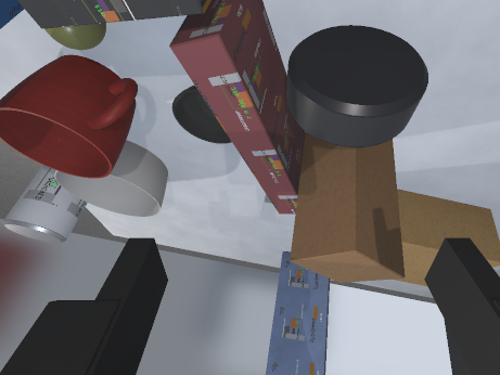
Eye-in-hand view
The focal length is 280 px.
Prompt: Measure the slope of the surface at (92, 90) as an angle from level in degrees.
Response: approximately 82 deg

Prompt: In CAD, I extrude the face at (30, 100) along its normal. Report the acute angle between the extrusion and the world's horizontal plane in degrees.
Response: approximately 2 deg

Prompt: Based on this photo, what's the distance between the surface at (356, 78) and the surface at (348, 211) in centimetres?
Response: approximately 7.9 centimetres

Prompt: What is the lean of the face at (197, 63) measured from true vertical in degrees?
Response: approximately 90 deg

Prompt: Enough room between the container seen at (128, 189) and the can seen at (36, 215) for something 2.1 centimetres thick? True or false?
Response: false

